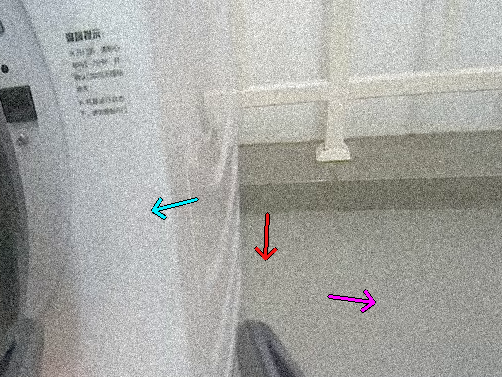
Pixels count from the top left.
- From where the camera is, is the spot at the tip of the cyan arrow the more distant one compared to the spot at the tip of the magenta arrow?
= No
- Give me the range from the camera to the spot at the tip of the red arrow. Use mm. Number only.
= 1070
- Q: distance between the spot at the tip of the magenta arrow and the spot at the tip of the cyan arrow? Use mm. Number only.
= 688
